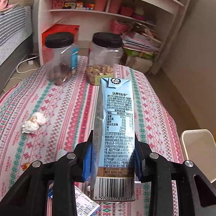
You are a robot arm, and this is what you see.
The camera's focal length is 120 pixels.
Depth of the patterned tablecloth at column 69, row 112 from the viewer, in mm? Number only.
311
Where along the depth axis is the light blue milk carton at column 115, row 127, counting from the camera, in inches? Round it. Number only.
4
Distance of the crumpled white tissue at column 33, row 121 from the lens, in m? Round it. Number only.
0.23
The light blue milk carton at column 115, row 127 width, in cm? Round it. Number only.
3
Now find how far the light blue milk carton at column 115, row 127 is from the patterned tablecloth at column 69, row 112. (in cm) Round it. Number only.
24
